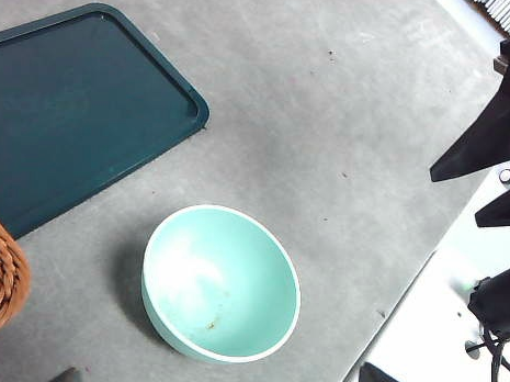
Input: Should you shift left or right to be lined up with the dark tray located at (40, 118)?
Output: left
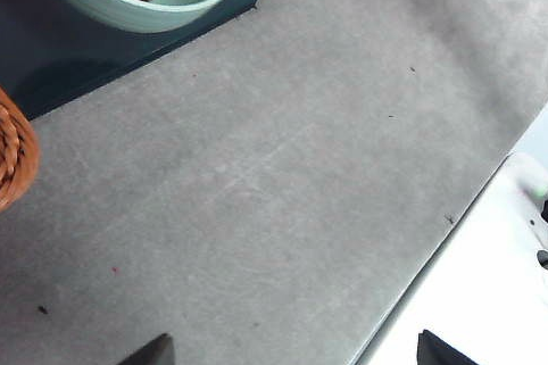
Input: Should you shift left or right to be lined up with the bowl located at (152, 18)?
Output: left
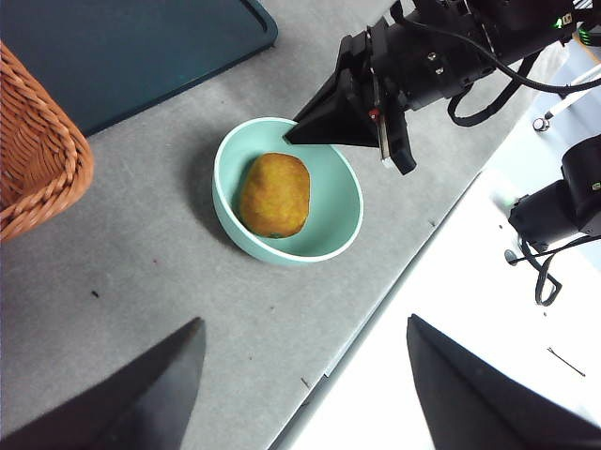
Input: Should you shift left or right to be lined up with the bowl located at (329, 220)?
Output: right
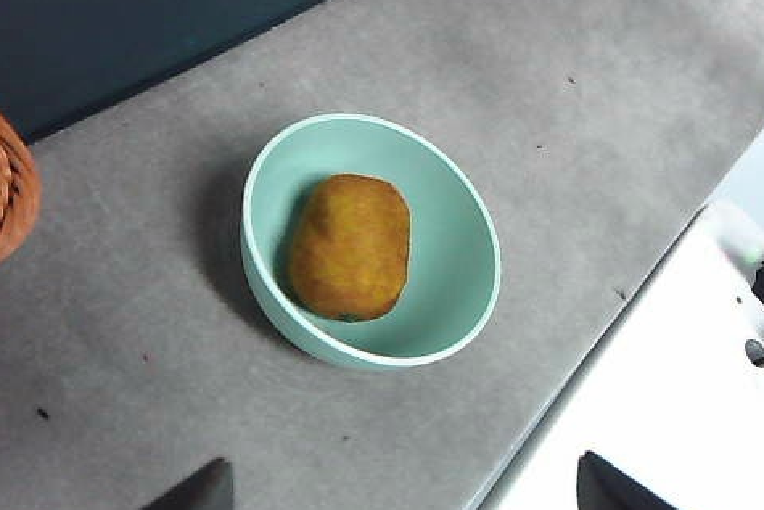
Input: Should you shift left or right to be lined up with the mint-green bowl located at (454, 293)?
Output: right
